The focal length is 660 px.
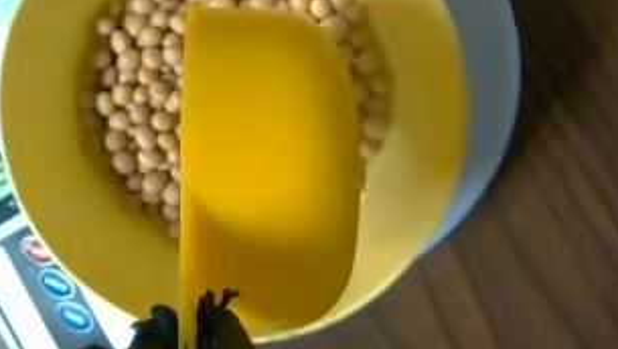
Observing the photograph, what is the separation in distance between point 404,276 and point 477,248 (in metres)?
0.027

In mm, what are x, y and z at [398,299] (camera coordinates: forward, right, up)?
(256, 31, -45)

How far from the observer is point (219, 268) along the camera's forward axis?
110 mm

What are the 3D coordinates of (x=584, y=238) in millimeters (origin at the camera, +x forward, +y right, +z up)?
(249, 91, -21)

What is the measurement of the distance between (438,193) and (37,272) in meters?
0.157

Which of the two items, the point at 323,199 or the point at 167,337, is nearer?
the point at 167,337

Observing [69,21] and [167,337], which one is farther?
[69,21]

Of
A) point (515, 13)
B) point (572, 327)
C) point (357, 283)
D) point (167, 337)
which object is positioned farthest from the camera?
point (572, 327)

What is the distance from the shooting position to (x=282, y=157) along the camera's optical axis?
114 mm

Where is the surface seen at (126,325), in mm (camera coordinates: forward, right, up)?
(239, -67, -56)

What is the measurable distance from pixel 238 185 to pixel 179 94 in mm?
81

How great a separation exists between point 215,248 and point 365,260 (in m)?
0.075

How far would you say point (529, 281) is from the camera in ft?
0.829

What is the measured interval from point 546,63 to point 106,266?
159mm

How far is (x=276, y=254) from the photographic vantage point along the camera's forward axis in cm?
11.4

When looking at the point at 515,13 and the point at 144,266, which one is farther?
the point at 515,13

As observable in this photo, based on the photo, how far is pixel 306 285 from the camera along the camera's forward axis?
11.7cm

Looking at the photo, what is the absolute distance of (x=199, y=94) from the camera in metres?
0.111

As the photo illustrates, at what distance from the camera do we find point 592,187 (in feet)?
0.806

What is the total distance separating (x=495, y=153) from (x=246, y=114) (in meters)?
0.117

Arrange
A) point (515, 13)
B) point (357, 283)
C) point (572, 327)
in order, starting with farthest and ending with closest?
point (572, 327), point (515, 13), point (357, 283)

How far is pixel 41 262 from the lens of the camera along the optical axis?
0.784 ft

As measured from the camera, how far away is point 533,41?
0.236 m
